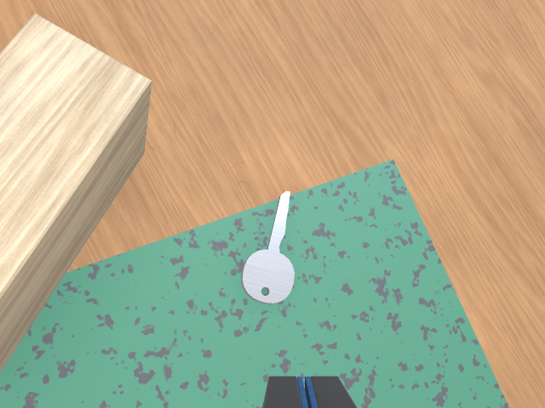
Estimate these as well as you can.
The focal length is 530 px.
How much distance separates the camera from the block located at column 17, row 196? No need to be exact.
16 centimeters
How much distance separates the camera from the key located at column 270, row 263? No need to be exact.
25 centimeters
How much distance separates the camera from the surface at column 293, row 370? No need to be exact.
24 centimeters
How much distance separates the camera from the surface at column 154, row 70? No need to be exact.
26 centimeters
